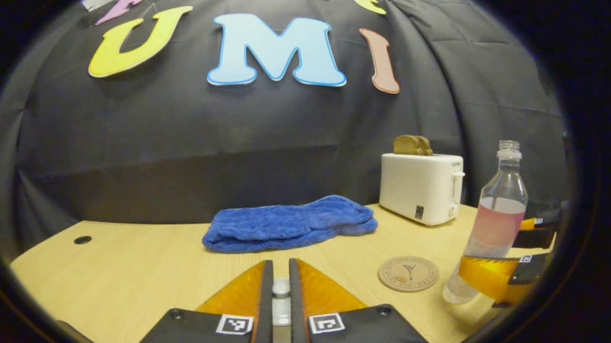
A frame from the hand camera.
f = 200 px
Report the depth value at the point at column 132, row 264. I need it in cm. It's about 19.2 cm away.
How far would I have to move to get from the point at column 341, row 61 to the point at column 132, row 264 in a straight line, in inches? 29.5 in
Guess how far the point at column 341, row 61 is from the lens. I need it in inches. I'd say 20.0 in.
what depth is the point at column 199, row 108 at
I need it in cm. It's about 39.6 cm away.
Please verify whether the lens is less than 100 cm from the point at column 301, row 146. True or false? True
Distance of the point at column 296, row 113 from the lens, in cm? The depth is 47.8 cm.
